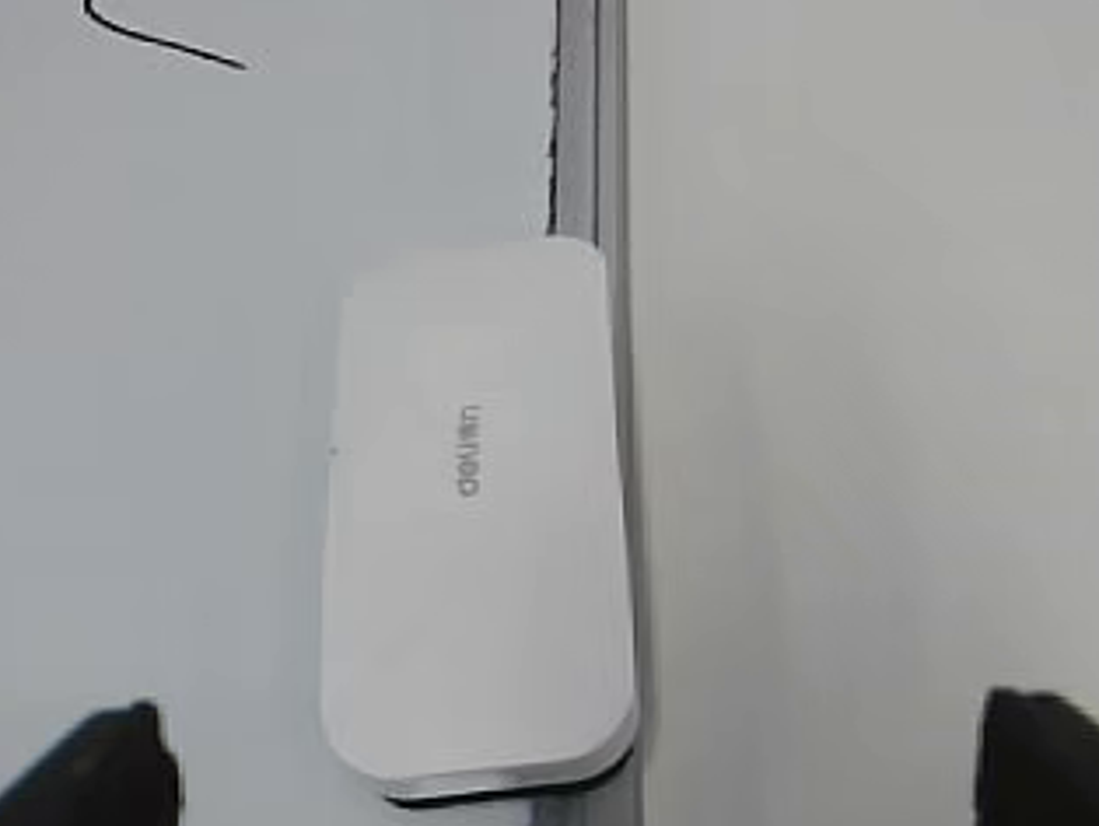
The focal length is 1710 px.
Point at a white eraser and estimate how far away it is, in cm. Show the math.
Position in the image: (481, 677)
Opposite edges: (328, 530), (622, 511)
Size in the image = sqrt((622 - 328)**2 + (530 - 511)**2) = 295 px
Physical size ~ 5.8 cm
Distance from the camera = focal length * physical size / size in the image = 1710 * 5.8 / 295 = 33.6 cm
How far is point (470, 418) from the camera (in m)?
0.35
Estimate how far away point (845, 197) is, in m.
0.43
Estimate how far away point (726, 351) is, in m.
0.41
